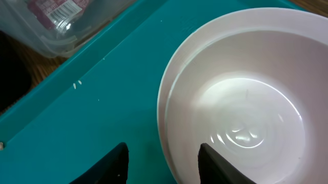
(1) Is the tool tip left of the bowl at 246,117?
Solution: Yes
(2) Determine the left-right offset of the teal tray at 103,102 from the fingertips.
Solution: 5.8 cm to the left
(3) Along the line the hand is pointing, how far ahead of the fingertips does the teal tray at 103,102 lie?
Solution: 6.9 cm
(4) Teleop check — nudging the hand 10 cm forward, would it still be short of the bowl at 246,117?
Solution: No
